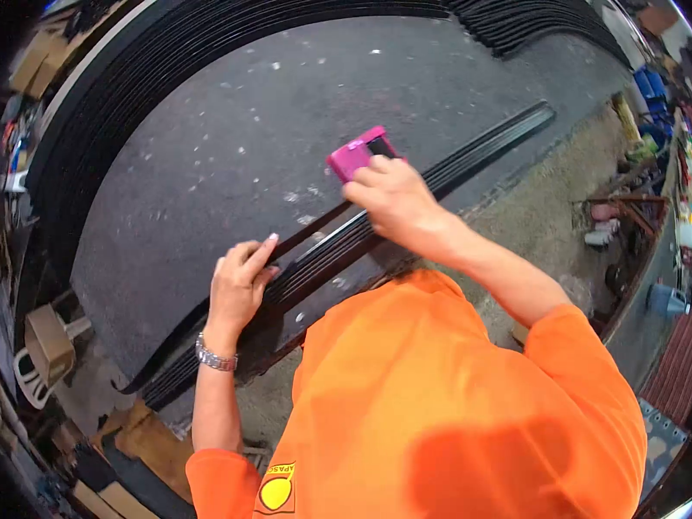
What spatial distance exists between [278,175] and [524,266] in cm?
41.6

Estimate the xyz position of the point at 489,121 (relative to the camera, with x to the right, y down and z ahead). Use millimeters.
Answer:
(300, -299, 452)

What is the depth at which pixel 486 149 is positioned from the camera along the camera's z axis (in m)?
0.452

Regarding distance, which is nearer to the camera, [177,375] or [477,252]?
[477,252]

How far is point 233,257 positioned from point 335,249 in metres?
0.170

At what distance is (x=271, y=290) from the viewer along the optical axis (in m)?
0.447

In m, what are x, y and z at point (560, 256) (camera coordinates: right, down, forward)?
(1.478, -0.037, 1.405)

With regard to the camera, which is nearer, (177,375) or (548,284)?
(548,284)

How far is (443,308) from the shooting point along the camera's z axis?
0.349 m

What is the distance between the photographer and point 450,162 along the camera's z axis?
1.498 ft

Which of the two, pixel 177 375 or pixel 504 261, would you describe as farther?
pixel 177 375

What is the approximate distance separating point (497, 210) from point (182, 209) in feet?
4.919

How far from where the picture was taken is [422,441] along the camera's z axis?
0.159 meters

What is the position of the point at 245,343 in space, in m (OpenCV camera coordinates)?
(-0.189, 0.154, 0.453)

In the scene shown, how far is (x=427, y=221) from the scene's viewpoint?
0.300 meters

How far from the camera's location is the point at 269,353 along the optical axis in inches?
18.53

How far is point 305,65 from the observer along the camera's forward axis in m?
0.432

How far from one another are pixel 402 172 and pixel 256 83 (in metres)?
0.373

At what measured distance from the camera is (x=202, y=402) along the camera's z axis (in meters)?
0.301

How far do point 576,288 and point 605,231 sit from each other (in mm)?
518

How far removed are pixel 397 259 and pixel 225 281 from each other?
31.2 cm
